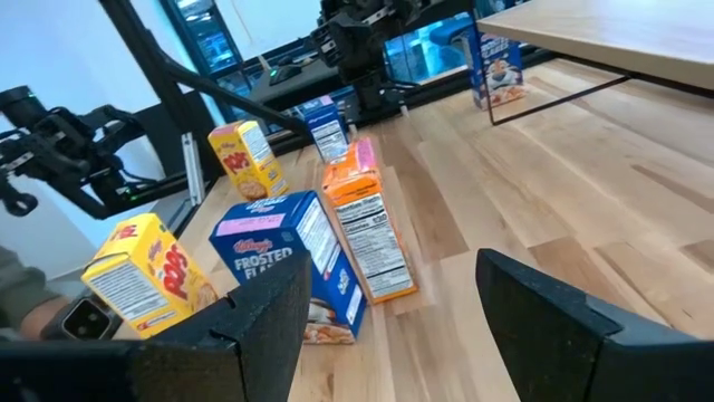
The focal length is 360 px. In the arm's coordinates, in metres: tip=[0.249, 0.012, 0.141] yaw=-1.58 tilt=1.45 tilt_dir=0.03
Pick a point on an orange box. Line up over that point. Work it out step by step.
Orange box: at (353, 179)
Going straight down, the gripper lands: below the picture
Error right in the picture ≈ -0.030 m
Error up in the picture ≈ 0.146 m
Picture right, in the arm's axes = (cos(yaw), sin(yaw)) = (cos(-1.58), sin(-1.58)) = (-0.009, -1.000)
Picture up, in the arm's axes = (-sin(yaw), cos(yaw)) = (1.000, -0.009)
Move = error right × picture right + error up × picture up = -0.030 × (-0.009, -1.000) + 0.146 × (1.000, -0.009) = (0.146, 0.029) m
Target = tip + move = (0.249, 0.012) + (0.146, 0.029) = (0.395, 0.041) m
Distance to move = √(0.146² + 0.029²) = 0.149 m
Lined up already (within 0.02 m)? 0.149 ≥ 0.02, so no
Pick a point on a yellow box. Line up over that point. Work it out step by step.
Yellow box: at (142, 274)
Going straight down, the gripper lands: below the picture
Error right in the picture ≈ -0.213 m
Error up in the picture ≈ 0.135 m
Picture right, in the arm's axes = (cos(yaw), sin(yaw)) = (cos(-1.58), sin(-1.58)) = (-0.009, -1.000)
Picture up, in the arm's axes = (-sin(yaw), cos(yaw)) = (1.000, -0.009)
Move = error right × picture right + error up × picture up = -0.213 × (-0.009, -1.000) + 0.135 × (1.000, -0.009) = (0.137, 0.212) m
Target = tip + move = (0.249, 0.012) + (0.137, 0.212) = (0.386, 0.224) m
Distance to move = √(0.137² + 0.212²) = 0.252 m
Lined up already (within 0.02 m)? 0.252 ≥ 0.02, so no
